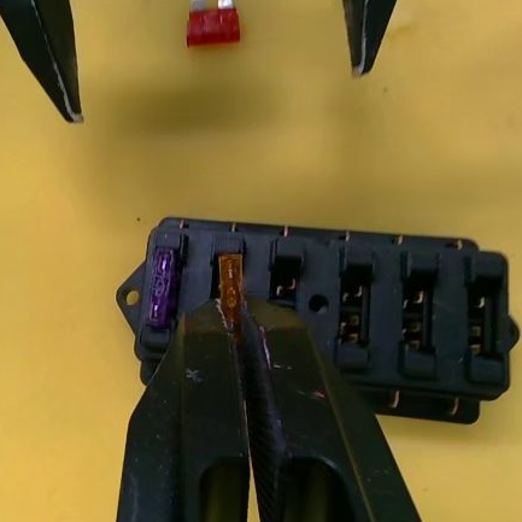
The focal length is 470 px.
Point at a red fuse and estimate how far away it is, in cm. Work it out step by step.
Location: (212, 23)
Endpoints: (188, 21), (239, 21)
Size in the image = 239 − 188 = 51 px
Physical size ≈ 1.7 cm
Distance = focal length × physical size / size in the image = 470 × 1.7 / 51 = 15.7 cm
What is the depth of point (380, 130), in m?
0.15
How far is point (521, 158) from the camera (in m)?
0.14
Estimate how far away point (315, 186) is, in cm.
14.7
